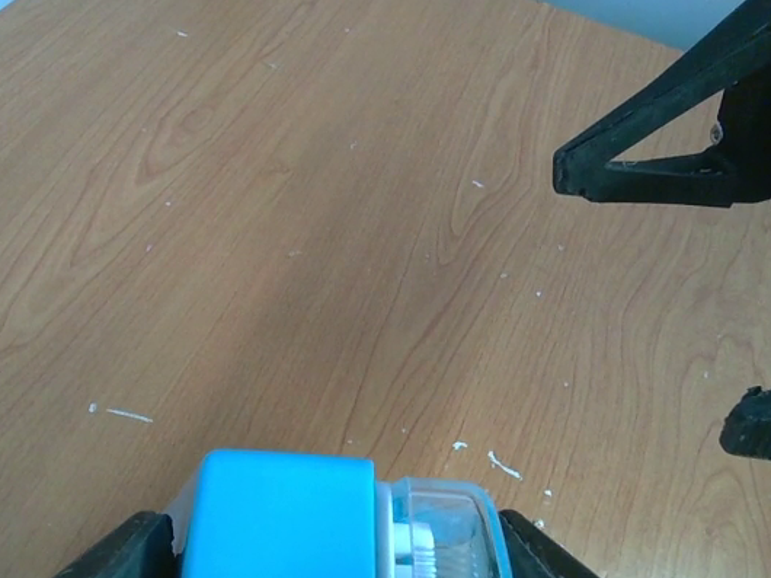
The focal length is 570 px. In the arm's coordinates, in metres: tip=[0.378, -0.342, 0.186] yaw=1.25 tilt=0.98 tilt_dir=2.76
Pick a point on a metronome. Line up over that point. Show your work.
Metronome: at (322, 571)
Where the gripper would land: (324, 547)
Gap right in the picture ≈ -0.003 m
Gap up in the picture ≈ -0.008 m
Picture right, in the arm's axes = (cos(yaw), sin(yaw)) = (cos(1.25), sin(1.25)) = (0.315, 0.949)
Picture up, in the arm's axes = (-sin(yaw), cos(yaw)) = (-0.949, 0.315)
Move = gap right × picture right + gap up × picture up = -0.003 × (0.315, 0.949) + (-0.008) × (-0.949, 0.315) = (0.007, -0.005) m
Goal = tip + move = (0.378, -0.342) + (0.007, -0.005) = (0.385, -0.347) m
Length of the move = √(0.007² + (-0.005)²) = 0.009 m
Already lined up (within 0.02 m)? 0.009 < 0.02, so yes
